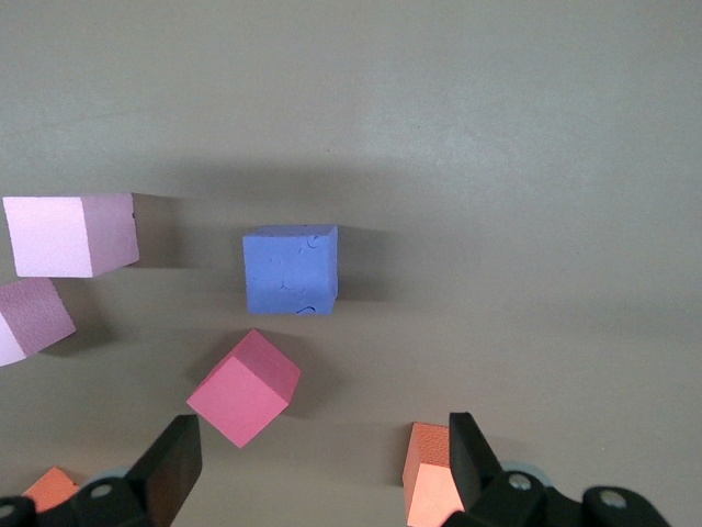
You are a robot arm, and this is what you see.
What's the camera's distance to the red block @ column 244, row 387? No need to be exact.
13 in.

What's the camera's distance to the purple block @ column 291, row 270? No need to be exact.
12 in.

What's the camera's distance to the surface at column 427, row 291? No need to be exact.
14 in.

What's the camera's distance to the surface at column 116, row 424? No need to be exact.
16 in.

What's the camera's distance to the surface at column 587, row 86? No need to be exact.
13 in.

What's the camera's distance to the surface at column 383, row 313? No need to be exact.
15 in.

